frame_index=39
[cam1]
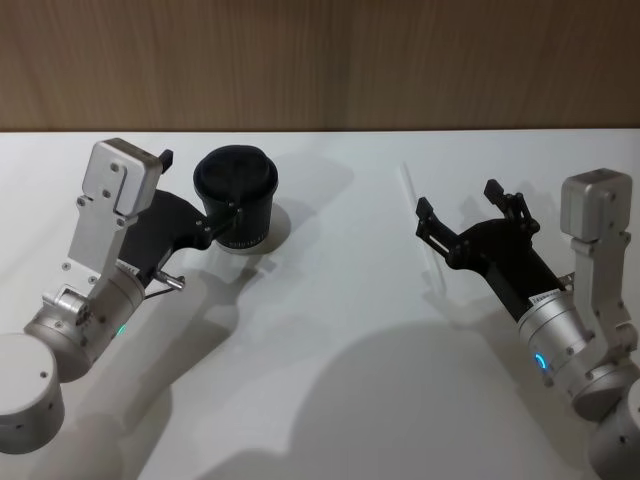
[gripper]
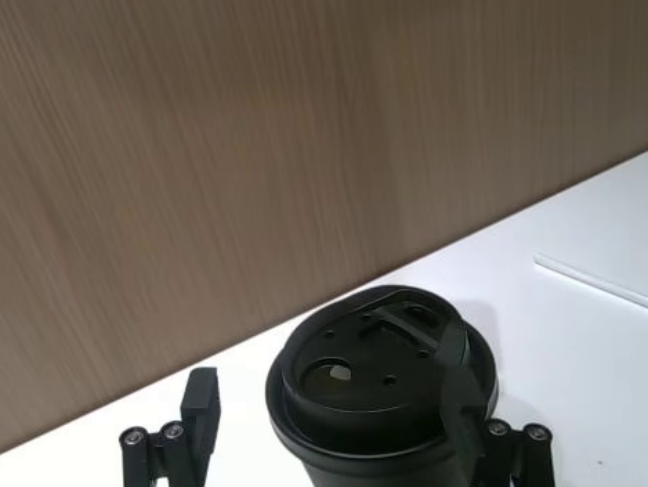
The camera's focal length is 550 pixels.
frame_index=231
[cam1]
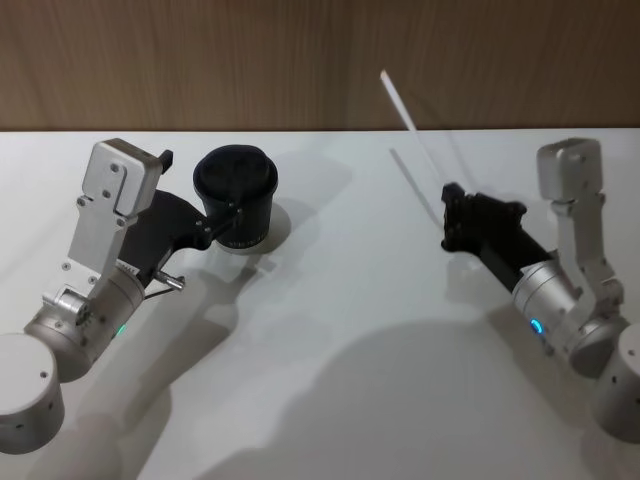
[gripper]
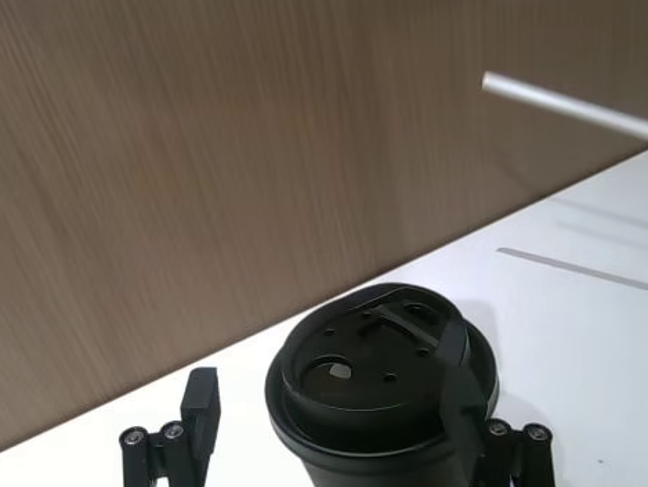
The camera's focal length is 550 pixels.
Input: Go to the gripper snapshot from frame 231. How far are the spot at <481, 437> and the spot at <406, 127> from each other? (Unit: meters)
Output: Somewhere around 0.30 m.
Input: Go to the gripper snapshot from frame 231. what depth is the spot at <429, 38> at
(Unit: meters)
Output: The spot at <429, 38> sits about 0.38 m away.
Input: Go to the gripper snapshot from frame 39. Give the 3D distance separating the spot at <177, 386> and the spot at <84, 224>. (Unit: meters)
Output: Close to 0.13 m.
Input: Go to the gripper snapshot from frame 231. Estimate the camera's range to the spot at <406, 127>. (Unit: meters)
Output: Approximately 0.40 m.
